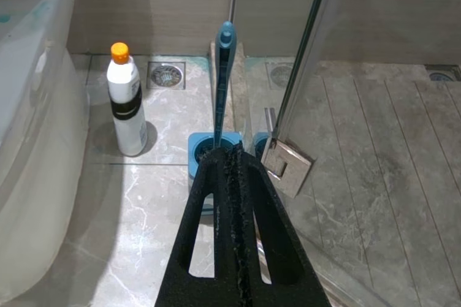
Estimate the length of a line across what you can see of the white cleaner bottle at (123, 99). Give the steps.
Actual span ~ 5.6 cm
Endpoints: (110, 101), (141, 97)
Apparent span = sqrt((141 - 110)**2 + (101 - 97)**2) = 31 px
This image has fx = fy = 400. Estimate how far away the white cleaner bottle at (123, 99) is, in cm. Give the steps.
Depth = focal length * actual span / apparent span = 400 * 5.6 / 31 = 72.3 cm
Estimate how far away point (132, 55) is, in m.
0.988
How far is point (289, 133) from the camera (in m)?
0.474
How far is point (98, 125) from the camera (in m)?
0.880
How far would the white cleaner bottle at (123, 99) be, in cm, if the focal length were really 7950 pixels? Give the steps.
Depth = focal length * actual span / apparent span = 7950 * 5.6 / 31 = 1436.1 cm
